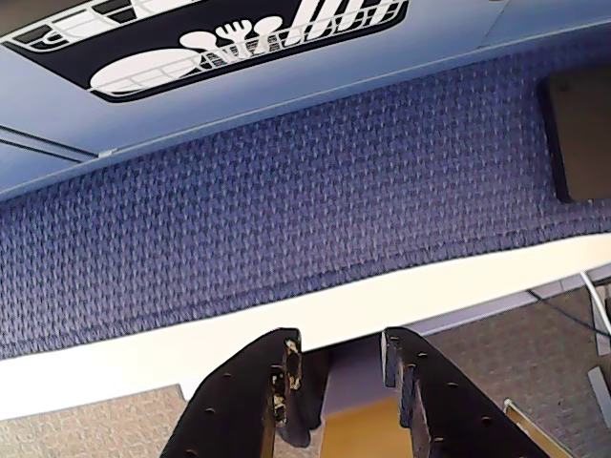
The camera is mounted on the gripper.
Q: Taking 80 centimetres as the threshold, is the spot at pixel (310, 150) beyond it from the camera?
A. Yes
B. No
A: B
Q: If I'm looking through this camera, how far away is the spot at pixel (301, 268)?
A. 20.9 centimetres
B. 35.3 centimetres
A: B
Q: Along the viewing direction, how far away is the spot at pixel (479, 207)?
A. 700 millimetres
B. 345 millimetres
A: B
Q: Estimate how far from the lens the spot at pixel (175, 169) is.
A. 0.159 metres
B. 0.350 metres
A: B
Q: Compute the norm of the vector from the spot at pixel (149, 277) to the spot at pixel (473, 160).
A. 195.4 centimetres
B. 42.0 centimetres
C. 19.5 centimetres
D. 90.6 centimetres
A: C
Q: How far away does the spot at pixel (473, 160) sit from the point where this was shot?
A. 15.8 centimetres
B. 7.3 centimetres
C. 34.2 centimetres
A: C
